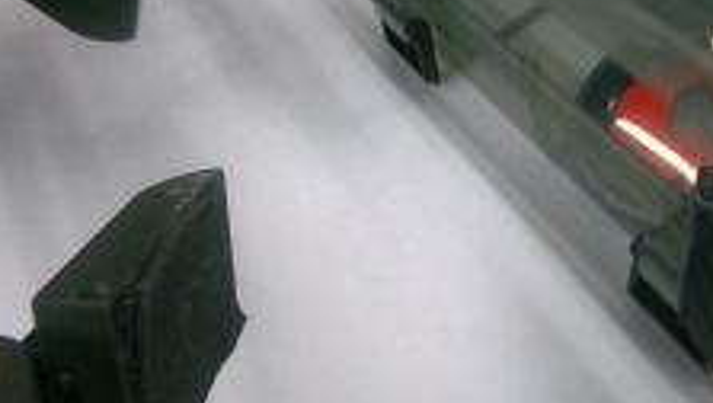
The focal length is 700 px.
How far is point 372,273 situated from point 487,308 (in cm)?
3.5

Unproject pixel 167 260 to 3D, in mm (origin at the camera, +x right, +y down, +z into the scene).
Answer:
(-21, 7, 81)

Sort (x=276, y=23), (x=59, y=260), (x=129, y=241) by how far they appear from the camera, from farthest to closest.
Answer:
(x=276, y=23), (x=59, y=260), (x=129, y=241)

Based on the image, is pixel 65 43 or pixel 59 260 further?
pixel 65 43

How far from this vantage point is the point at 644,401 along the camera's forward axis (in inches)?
5.87

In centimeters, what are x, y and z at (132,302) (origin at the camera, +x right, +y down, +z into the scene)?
(-2.3, 1.1, 7.4)

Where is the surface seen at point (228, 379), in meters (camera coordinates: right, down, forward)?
(-0.034, 0.049, 0.191)

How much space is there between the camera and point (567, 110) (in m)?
0.16

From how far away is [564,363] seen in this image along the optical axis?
16.0 cm

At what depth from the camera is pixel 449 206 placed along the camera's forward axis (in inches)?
7.69

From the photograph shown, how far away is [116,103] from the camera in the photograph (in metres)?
0.27

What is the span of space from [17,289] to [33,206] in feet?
0.11

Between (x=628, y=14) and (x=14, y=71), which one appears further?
(x=14, y=71)

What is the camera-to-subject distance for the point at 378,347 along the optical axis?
0.590 ft

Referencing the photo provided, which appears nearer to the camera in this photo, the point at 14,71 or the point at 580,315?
the point at 580,315

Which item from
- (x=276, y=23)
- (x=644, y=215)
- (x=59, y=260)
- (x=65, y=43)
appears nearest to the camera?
(x=644, y=215)

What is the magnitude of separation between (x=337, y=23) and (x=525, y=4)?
68mm

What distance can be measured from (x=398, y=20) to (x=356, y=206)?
5.5 cm

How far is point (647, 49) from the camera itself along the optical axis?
198 mm

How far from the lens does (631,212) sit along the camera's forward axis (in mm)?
151

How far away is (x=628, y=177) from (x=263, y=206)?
0.375 feet

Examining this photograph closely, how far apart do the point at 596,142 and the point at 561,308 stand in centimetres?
4.3

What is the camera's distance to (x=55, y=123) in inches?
11.11
